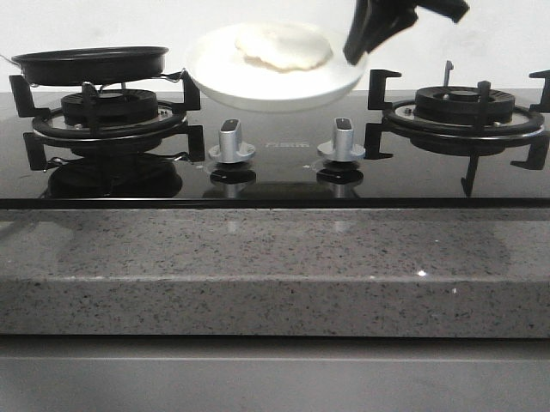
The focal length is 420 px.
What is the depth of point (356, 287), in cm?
23.2
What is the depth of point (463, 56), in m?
0.757
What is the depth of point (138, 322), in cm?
24.4
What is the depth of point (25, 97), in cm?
50.4
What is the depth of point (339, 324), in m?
0.242
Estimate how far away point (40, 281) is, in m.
0.234
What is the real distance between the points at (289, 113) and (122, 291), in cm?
62.2
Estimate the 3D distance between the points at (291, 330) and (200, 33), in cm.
65.0
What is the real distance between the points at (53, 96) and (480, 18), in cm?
78.5
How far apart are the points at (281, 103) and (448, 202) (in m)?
0.157
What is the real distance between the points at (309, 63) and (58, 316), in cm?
32.5
